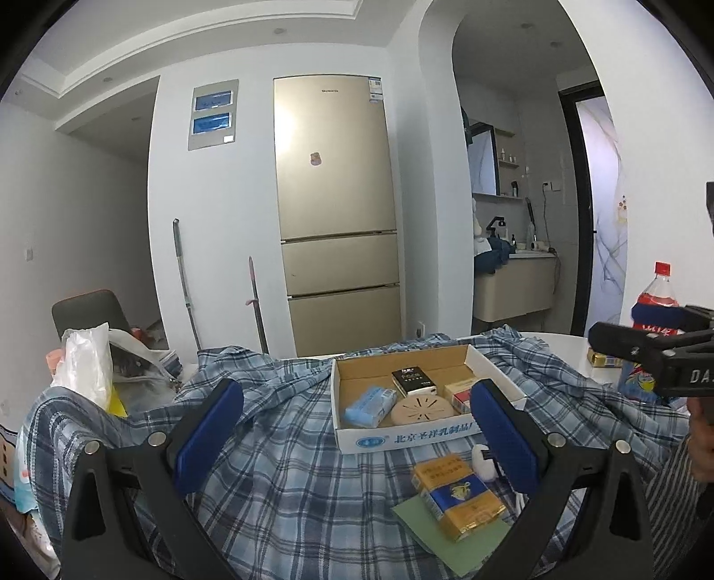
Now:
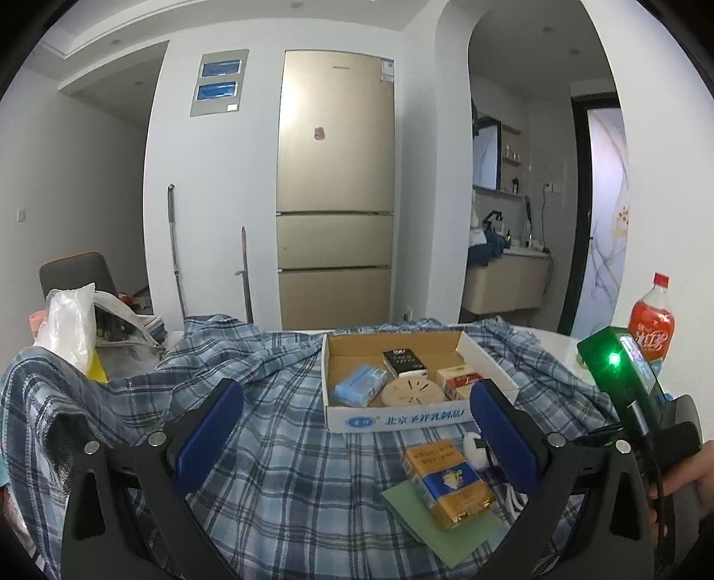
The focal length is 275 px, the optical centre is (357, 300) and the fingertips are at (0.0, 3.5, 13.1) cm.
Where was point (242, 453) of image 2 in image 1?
[258, 477]
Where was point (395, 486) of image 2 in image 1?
[405, 501]
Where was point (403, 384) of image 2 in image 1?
[412, 402]
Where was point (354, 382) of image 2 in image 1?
[364, 404]
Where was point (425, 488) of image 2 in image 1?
[432, 501]
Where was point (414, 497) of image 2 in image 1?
[424, 511]
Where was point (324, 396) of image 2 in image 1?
[334, 419]
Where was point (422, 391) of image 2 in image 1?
[431, 408]
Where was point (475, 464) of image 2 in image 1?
[483, 476]
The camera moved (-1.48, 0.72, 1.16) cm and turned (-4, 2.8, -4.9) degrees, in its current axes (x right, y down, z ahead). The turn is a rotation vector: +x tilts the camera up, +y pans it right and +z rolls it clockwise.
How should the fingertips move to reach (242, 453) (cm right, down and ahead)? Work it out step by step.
Same point in image 1: (258, 477)
Lens distortion: too large to triangulate
Depth by eye ≈ 22.0 cm
Right of the camera ≈ -11.2 cm
Down from the camera ≈ 14.8 cm
From the fingertips = (right, down, depth) - fingertips = (-11.2, 14.8, 22.0) - (0.0, 3.5, 13.1) = (-11.2, 11.3, 8.9) cm
Between the fingers? no
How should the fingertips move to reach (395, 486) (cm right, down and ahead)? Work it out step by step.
Same point in image 1: (405, 501)
Lens distortion: significant, but it mostly cancels in the depth
With the camera's turn undone = (405, 501) rotated by (4, -2.8, 4.9) degrees = (374, 475)
Parallax in x = 374 - 395 = -21 px
Pixels from centre = 374 - 357 = 17 px
Depth = (focal length × move right - pixels from centre × move ahead) / parallax = (275 × (-1.48) - 17 × 1.16) / (-21) = (-407 - 19.72) / (-21) = -426.72 / (-21) = 20.3 cm
Right of the camera ≈ 3.4 cm
Down from the camera ≈ 16.6 cm
From the fingertips = (right, down, depth) - fingertips = (3.4, 16.6, 20.3) - (0.0, 3.5, 13.1) = (3.4, 13.1, 7.2) cm
Between the fingers? no
